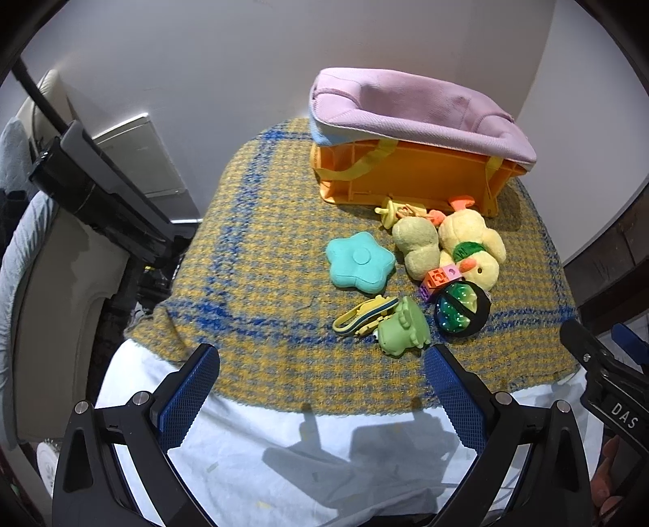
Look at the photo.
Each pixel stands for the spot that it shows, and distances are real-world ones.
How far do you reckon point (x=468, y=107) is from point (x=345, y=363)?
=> approx 16.6 inches
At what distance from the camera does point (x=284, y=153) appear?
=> Around 16.1 inches.
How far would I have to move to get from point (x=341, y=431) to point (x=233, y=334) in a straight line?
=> Roughly 6.5 inches in a straight line.
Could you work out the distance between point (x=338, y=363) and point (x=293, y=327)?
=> The distance is about 2.6 inches.
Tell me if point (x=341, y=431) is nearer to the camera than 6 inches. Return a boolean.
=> false
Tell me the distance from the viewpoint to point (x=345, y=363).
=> It's 10.4 inches away.
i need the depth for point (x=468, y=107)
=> It's roughly 11.1 inches from the lens.
